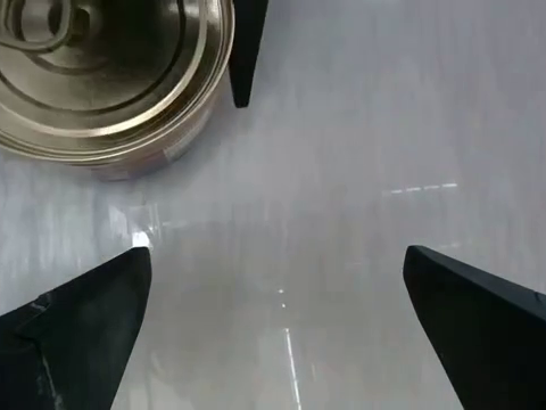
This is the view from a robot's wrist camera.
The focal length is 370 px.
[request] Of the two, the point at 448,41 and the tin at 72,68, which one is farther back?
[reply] It would be the point at 448,41.
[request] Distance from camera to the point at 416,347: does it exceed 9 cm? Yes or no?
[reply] Yes.
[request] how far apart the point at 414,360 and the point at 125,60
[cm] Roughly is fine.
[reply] Roughly 15 cm in a straight line.
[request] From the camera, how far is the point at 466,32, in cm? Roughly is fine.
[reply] 18 cm or so.
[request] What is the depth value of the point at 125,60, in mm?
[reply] Close to 100 mm.
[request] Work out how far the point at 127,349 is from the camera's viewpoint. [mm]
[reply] It's about 88 mm away.
